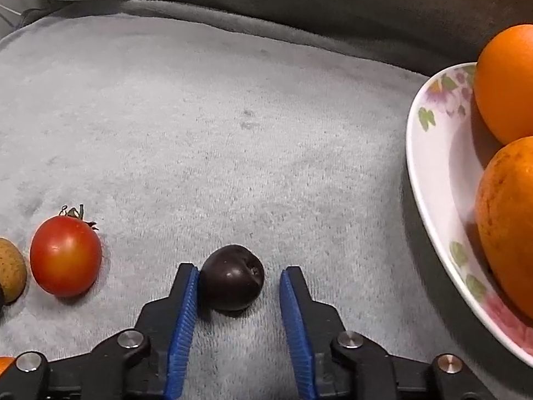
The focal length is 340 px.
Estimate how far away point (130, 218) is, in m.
0.15
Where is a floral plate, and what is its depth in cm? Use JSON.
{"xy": [450, 146], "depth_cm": 13.3}
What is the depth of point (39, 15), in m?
0.32
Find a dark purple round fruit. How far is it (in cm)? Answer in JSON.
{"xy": [231, 275], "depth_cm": 11.2}
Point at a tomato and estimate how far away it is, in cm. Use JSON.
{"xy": [66, 248], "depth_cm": 11.8}
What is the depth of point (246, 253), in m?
0.12
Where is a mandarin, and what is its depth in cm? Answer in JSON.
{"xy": [514, 84], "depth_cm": 10.0}
